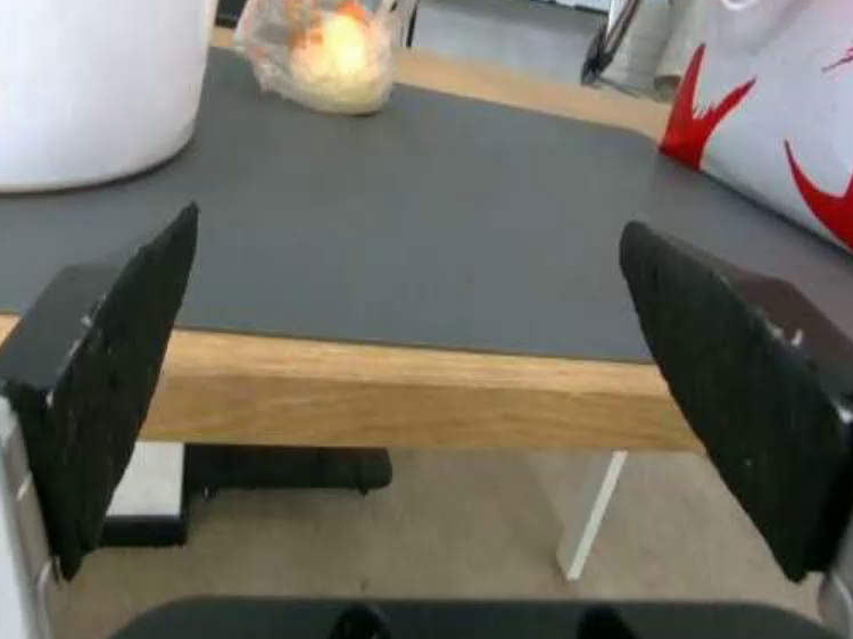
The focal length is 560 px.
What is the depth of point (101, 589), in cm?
97.1
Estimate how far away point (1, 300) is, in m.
0.176
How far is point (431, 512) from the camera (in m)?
1.245
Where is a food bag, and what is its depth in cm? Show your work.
Pixel: (317, 48)
Edge pixels: (234, 42), (399, 42)
Apparent size = 399 - 234 = 165 px
Real size: about 12.2 cm
Distance = focal length * real size / apparent size = 560 * 12.2 / 165 = 41.4 cm
